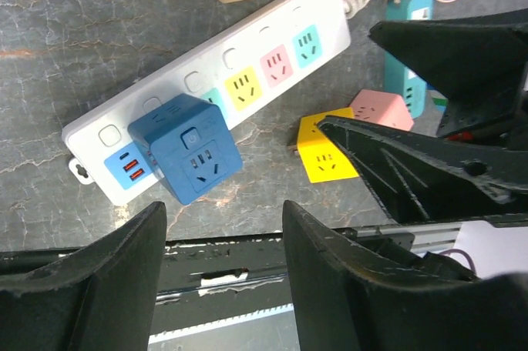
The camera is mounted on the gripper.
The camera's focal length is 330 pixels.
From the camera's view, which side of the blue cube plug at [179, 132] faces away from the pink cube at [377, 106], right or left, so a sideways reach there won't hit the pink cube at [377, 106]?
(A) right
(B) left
(B)
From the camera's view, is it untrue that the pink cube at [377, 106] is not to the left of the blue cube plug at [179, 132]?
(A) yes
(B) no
(B)
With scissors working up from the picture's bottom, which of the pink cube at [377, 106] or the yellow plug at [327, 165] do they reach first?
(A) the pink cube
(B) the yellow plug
(B)
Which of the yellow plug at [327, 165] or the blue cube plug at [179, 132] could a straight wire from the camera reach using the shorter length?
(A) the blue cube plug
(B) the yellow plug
(A)
